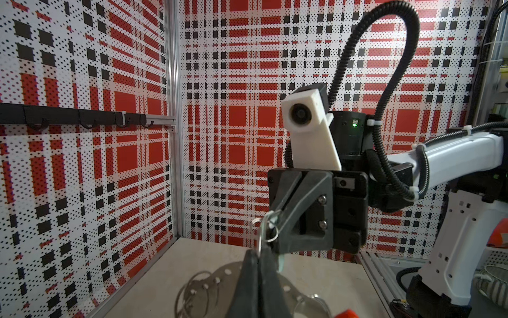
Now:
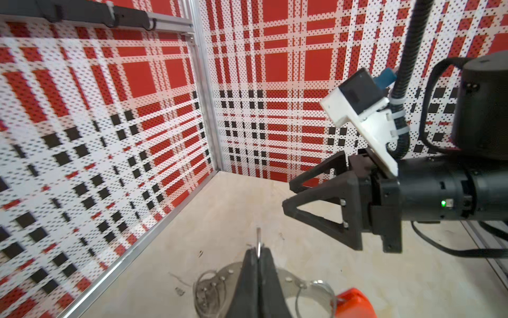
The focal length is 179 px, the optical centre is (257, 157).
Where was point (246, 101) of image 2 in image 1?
[211, 176]
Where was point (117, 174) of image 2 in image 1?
[85, 242]
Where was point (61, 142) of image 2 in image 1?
[49, 212]
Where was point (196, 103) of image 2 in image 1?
[167, 175]
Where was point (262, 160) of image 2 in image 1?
[222, 226]
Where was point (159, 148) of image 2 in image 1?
[127, 215]
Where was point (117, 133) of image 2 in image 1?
[97, 202]
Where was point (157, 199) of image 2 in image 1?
[113, 269]
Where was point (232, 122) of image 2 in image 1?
[198, 192]
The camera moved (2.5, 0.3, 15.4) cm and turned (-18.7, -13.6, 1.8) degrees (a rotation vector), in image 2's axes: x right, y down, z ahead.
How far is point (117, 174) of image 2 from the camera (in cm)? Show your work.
In image 1: (85, 242)
Lens distortion: small, but non-square pixels can throw off triangulation
Depth by eye: about 42.2 cm
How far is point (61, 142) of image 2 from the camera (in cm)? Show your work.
In image 1: (49, 212)
Lens distortion: small
Without the rotation = (49, 212) rotated by (18.7, 13.6, -1.8) degrees = (135, 152)
Shift in x = 135 - 61 = 74 px
Pixels from centre = 135 - 257 = -122 px
Depth = (focal length * move right - pixels from centre * move ahead) / shift = (179 * 2.5 - (-122) * 15.4) / 74 = (447.5 - (-1878.8)) / 74 = 2326.3 / 74 = 31.4 cm
